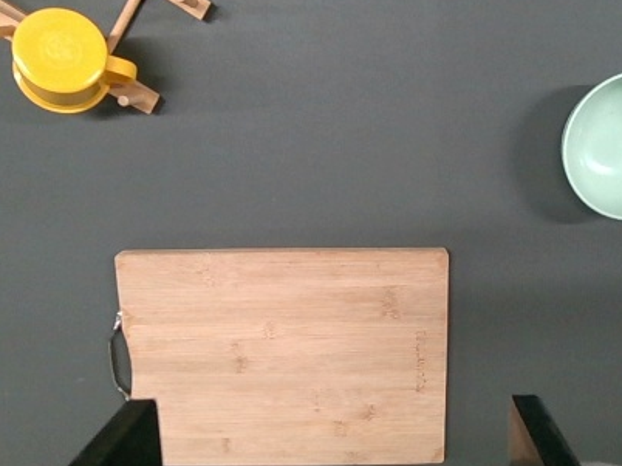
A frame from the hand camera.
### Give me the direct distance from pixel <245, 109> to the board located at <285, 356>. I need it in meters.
0.253 m

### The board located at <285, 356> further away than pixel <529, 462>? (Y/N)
Y

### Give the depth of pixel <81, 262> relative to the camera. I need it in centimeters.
63.5 cm

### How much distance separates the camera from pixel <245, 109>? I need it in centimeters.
58.0 cm

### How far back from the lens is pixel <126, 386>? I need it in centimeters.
66.5 cm

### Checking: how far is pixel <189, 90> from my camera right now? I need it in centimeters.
58.1 cm

